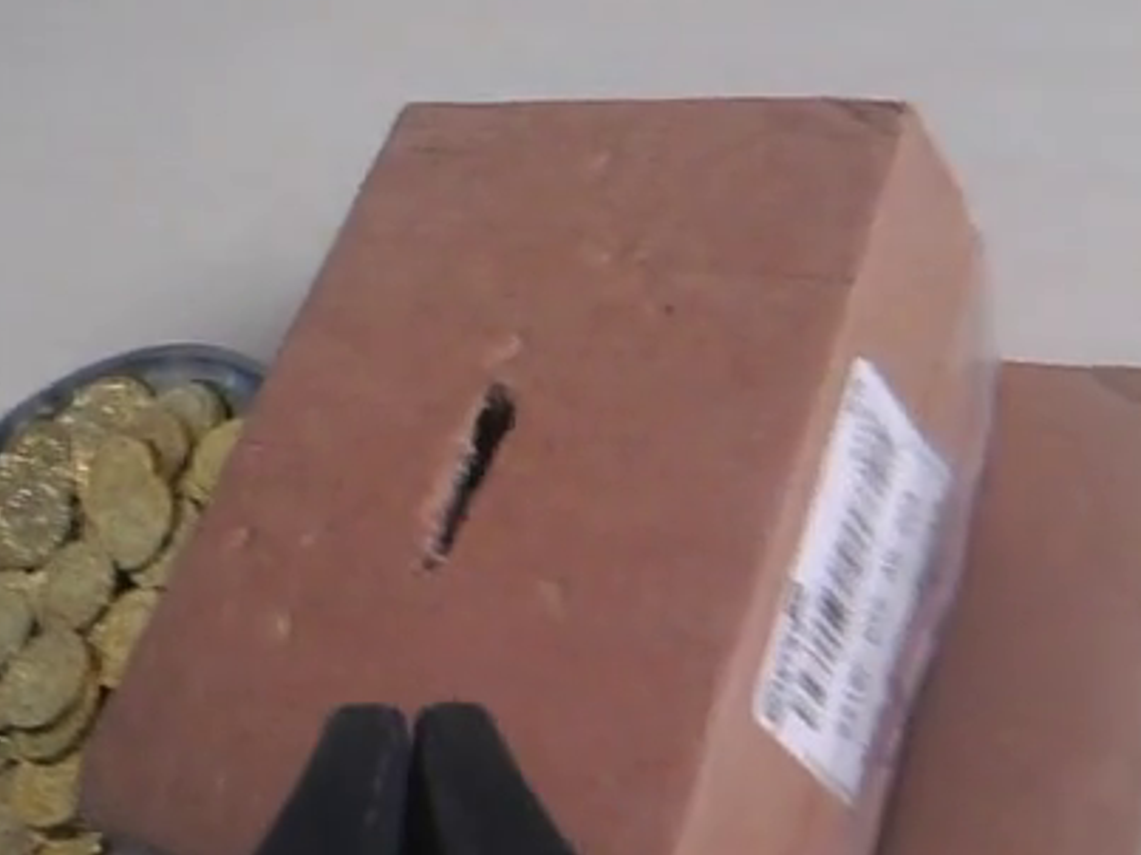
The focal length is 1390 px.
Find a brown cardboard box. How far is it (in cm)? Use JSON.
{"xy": [530, 482], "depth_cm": 28.1}
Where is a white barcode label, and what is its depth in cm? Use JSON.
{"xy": [881, 482], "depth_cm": 27.8}
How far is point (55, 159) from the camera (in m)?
0.627
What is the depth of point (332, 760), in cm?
10.4
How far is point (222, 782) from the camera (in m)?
0.279
